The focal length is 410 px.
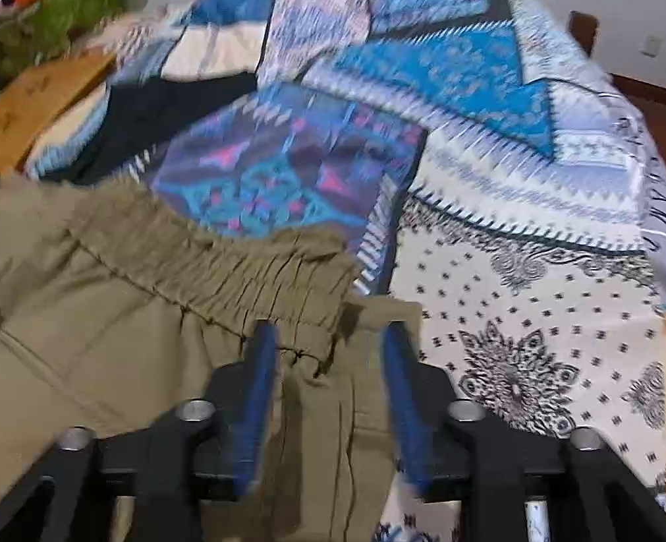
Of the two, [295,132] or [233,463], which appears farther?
[295,132]

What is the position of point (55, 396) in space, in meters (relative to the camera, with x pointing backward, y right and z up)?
(-0.136, -0.115, -0.055)

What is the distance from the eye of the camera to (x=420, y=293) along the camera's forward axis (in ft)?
0.826

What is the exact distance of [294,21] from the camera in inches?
22.56

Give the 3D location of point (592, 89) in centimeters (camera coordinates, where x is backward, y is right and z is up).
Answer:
(-38.0, 31.5, 21.0)

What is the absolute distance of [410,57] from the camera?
15.52 inches

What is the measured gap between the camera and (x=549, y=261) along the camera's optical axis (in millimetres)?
300

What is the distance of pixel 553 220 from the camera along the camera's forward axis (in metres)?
0.317

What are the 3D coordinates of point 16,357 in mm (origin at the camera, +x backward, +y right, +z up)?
(-147, -149, -45)

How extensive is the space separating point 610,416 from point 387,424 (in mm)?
167

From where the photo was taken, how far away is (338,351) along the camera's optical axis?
185mm

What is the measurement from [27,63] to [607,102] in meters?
1.886

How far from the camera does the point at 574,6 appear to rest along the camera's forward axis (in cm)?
108.1

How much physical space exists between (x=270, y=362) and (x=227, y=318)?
77 millimetres

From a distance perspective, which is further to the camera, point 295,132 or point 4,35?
point 4,35

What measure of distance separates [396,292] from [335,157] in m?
0.132

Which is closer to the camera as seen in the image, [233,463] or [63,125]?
[233,463]

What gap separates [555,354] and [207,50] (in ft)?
2.109

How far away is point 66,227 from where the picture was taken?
0.191 meters

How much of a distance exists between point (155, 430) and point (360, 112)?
31.3cm

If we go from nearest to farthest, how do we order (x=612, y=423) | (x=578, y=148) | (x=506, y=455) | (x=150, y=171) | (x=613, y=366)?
1. (x=506, y=455)
2. (x=612, y=423)
3. (x=613, y=366)
4. (x=150, y=171)
5. (x=578, y=148)

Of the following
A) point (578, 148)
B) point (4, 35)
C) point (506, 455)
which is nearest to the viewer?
point (506, 455)

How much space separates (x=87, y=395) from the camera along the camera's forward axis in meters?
0.137
